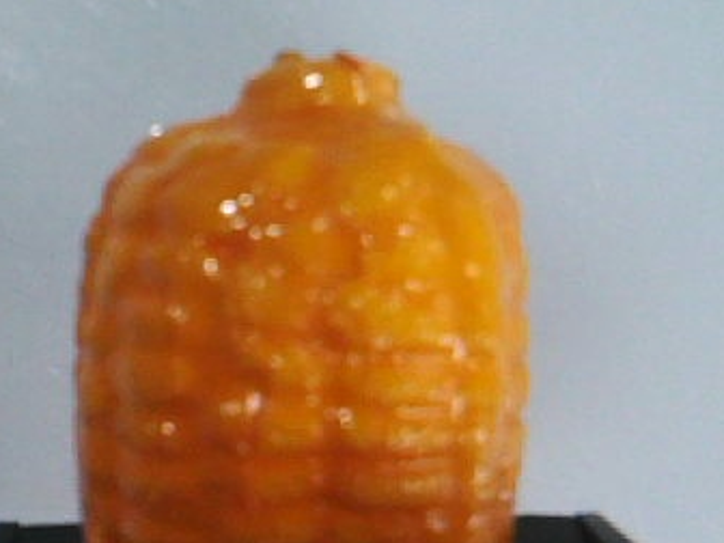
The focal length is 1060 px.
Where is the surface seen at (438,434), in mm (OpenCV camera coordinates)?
(6, 13, 85)

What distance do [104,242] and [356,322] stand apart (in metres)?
0.03

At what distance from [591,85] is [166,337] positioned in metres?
0.14

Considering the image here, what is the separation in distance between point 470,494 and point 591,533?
22 mm

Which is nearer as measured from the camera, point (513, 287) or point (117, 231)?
point (117, 231)

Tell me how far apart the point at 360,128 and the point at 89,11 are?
123mm

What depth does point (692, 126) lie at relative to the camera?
0.679 ft

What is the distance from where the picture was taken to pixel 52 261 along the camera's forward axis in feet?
0.64

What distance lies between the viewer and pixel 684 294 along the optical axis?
206 mm

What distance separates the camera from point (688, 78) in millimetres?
207

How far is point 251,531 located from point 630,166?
143mm

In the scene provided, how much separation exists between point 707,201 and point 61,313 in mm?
123

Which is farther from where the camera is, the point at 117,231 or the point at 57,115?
the point at 57,115

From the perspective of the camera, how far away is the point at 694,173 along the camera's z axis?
207 mm

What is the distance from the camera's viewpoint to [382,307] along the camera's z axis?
0.08 metres

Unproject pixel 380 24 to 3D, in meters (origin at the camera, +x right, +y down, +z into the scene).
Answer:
(0.003, -0.046, 0.203)

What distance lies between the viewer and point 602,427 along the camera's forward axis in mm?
204

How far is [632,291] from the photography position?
0.673ft

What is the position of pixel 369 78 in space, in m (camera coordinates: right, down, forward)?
(0.001, -0.018, 0.099)

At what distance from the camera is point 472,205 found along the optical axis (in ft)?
0.60
